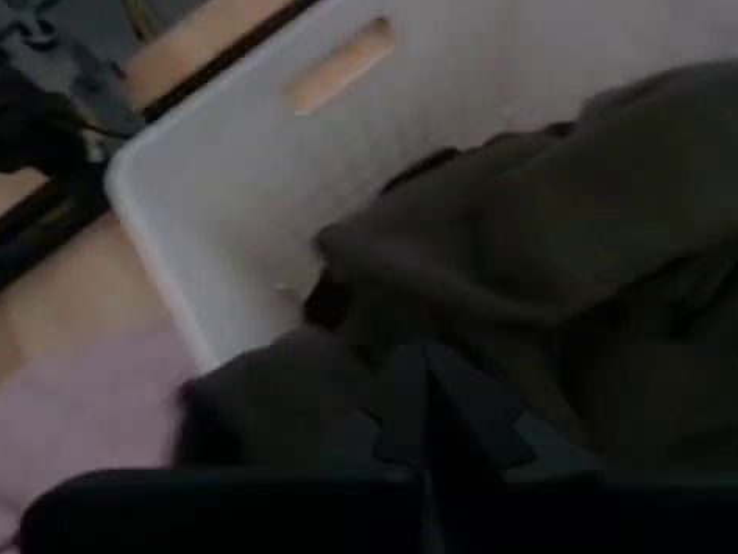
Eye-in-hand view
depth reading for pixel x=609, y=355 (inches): 9.0
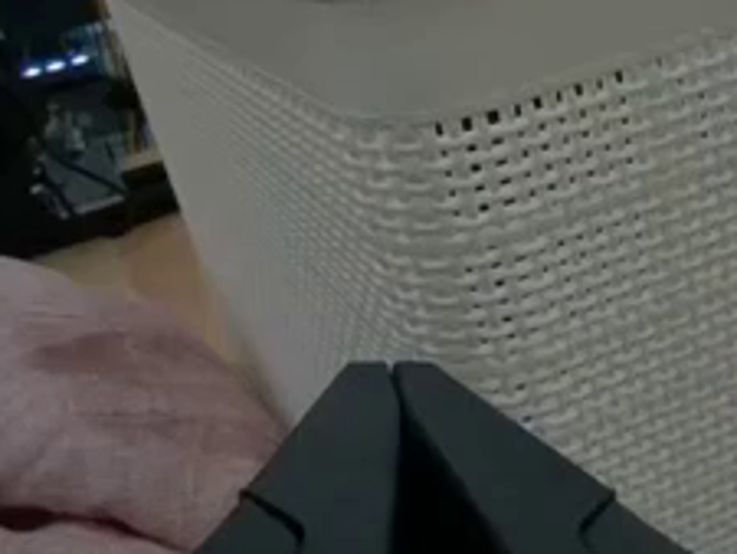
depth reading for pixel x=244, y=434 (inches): 14.4
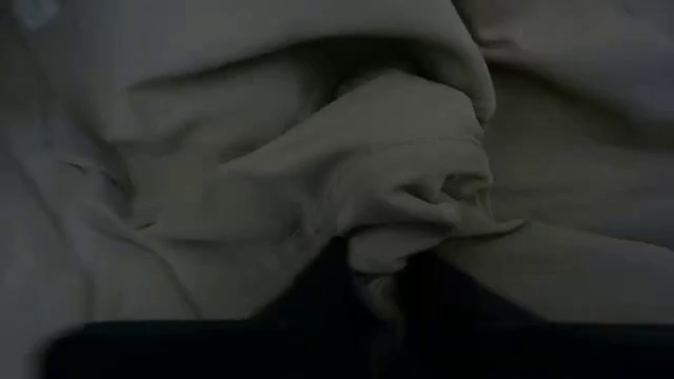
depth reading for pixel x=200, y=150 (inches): 4.5
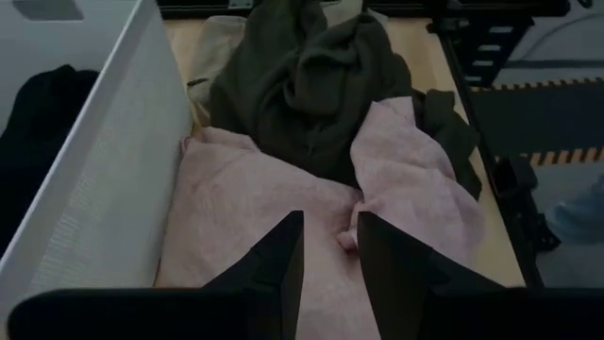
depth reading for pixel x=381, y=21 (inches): 24.6
